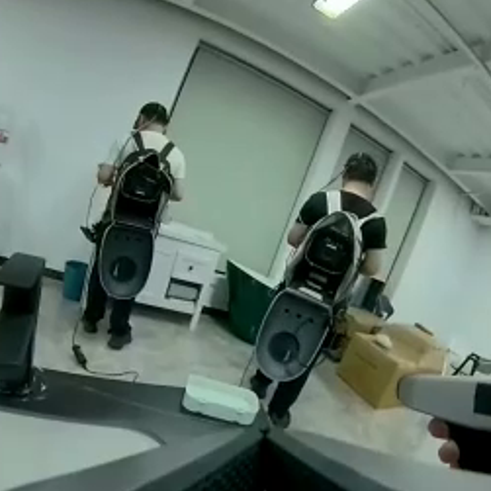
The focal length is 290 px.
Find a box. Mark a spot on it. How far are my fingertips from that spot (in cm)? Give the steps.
Where the fingertips would meet: at (278, 422), depth ≈ 11.0 cm
Box: at (220, 401), depth ≈ 44.5 cm
Ahead = object depth - fingertip depth = 44.5 - 11.0 = 33.5 cm
Right of the fingertips ≈ -6.8 cm
Down from the fingertips ≈ 12.9 cm
Distance = √(ahead² + right² + down²) = √(33.5² + (-6.8)² + 12.9²) = 36.5 cm
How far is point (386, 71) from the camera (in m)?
2.335
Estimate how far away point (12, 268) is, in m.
0.268
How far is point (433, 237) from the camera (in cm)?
390.9
